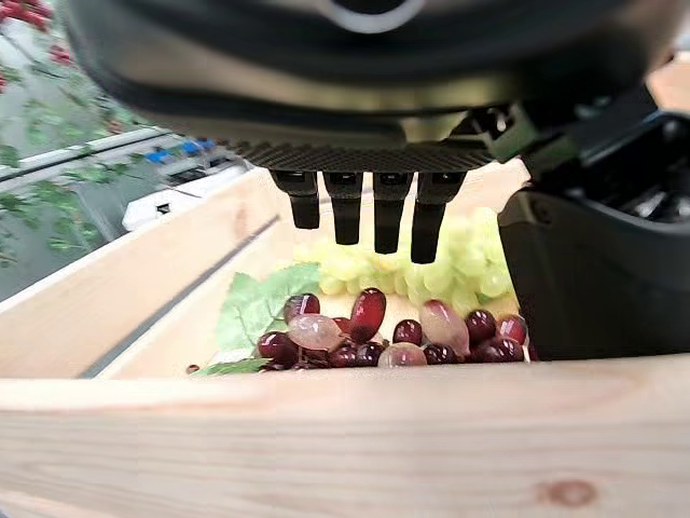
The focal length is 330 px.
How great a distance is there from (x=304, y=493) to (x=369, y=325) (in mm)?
125

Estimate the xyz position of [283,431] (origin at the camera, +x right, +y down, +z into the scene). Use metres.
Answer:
(-0.017, 0.035, 0.070)

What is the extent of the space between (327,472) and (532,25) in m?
0.083

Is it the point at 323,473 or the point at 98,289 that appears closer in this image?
the point at 323,473

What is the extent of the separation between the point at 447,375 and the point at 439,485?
20 mm

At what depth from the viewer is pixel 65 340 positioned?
20.4 cm

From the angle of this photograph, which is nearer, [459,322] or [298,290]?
[459,322]

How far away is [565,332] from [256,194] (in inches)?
14.55

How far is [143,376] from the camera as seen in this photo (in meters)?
0.242

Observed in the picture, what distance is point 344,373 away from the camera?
0.074 meters

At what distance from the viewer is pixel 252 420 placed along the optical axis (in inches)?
2.77

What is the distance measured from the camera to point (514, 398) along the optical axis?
63 millimetres

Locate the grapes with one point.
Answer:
(368,311)

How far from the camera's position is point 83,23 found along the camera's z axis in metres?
0.043

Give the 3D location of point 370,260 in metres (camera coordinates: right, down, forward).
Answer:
(0.008, -0.008, 0.296)

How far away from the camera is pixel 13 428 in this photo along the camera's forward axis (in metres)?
0.082

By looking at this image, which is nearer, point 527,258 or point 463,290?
point 527,258

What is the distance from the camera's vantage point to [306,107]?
0.052 metres
